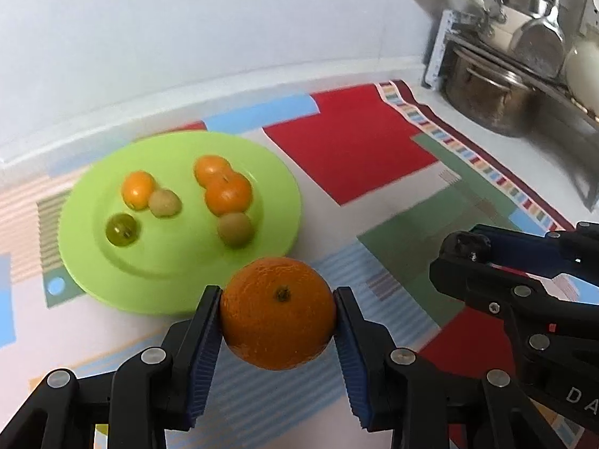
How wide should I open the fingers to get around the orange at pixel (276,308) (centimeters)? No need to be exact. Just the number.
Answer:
4
